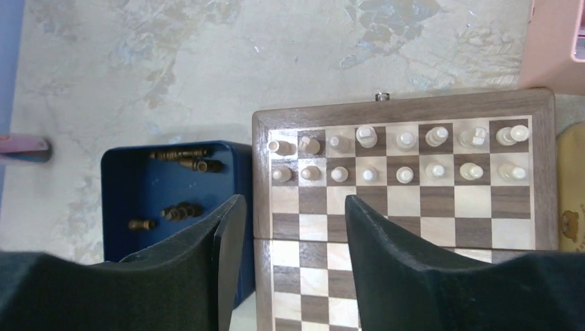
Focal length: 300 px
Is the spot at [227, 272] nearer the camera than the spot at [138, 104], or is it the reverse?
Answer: The spot at [227, 272]
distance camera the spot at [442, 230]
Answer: 281 mm
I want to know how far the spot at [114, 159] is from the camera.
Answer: 379 mm
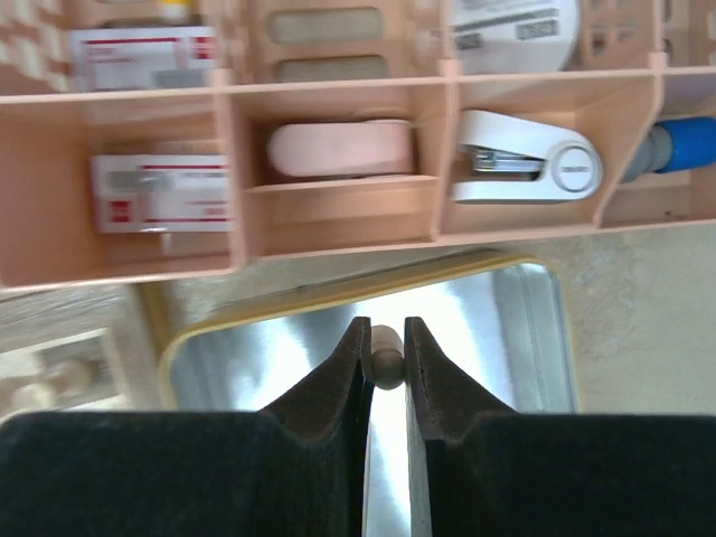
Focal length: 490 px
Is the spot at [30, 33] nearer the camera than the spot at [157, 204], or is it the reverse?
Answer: The spot at [30, 33]
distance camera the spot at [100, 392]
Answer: 238 mm
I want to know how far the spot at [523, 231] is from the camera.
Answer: 225 mm
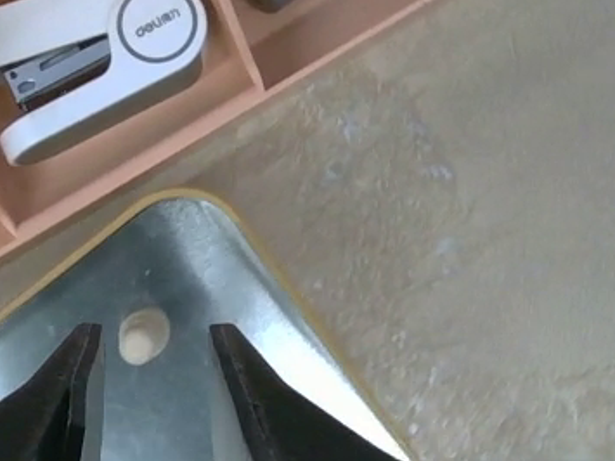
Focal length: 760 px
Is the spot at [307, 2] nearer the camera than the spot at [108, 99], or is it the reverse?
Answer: The spot at [108, 99]
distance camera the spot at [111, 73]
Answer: 191 mm
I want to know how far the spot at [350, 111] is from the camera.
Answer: 255 mm
